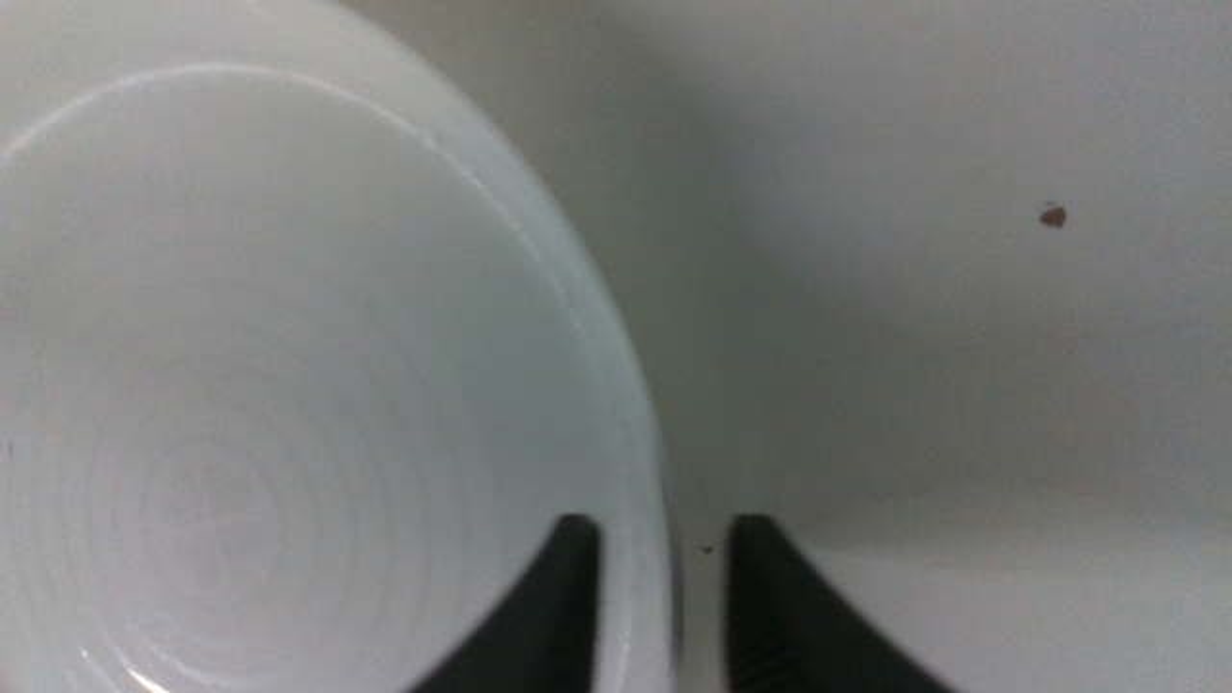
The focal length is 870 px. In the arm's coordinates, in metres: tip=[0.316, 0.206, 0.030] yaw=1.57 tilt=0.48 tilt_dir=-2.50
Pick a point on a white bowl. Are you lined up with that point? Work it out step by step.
White bowl: at (251, 385)
Going straight down, the gripper lands at: (667, 576)
Gap right in the picture ≈ -0.067 m
Gap up in the picture ≈ 0.027 m
Picture right, in the arm's axes = (cos(yaw), sin(yaw)) = (cos(1.57), sin(1.57)) = (0.001, 1.000)
Picture up, in the arm's axes = (-sin(yaw), cos(yaw)) = (-1.000, 0.001)
Move = gap right × picture right + gap up × picture up = -0.067 × (0.001, 1.000) + 0.027 × (-1.000, 0.001) = (-0.027, -0.067) m
Target = tip + move = (0.316, 0.206) + (-0.027, -0.067) = (0.289, 0.139) m
Distance to move = √((-0.027)² + (-0.067)²) = 0.072 m
Lined up (within 0.02 m)? 0.072 ≥ 0.02, so no
